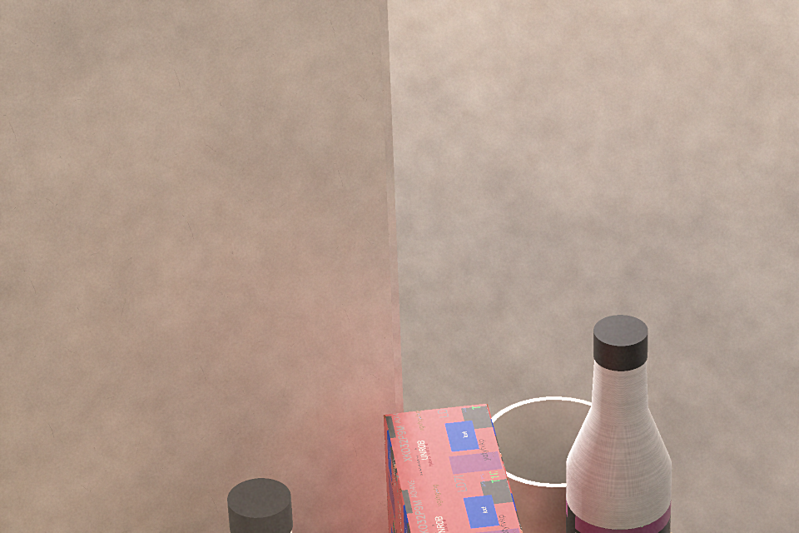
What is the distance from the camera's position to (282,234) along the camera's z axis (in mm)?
1492

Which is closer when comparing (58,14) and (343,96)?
(58,14)

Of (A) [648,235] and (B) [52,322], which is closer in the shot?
(B) [52,322]

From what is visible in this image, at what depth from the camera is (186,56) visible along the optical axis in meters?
1.40

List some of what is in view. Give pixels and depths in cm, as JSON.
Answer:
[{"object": "bottle", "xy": [618, 442], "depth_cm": 155.2}]

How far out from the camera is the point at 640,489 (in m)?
1.56

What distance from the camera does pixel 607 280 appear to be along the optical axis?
2.04 metres

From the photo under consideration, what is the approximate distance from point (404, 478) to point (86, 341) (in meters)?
0.18

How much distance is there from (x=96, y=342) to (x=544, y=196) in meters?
0.63

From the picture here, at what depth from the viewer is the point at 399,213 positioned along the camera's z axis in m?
2.08

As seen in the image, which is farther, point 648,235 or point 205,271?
point 648,235

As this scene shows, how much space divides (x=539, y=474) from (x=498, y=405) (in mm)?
406

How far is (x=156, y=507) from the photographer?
5.035ft

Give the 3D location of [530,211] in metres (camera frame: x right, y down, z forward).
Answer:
(0.096, -0.040, 2.035)

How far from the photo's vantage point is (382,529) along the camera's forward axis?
5.377 ft

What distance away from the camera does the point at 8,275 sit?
1.41m

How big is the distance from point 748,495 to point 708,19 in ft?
1.31

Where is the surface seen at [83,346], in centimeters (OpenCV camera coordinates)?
(-16.5, 4.1, 145.4)
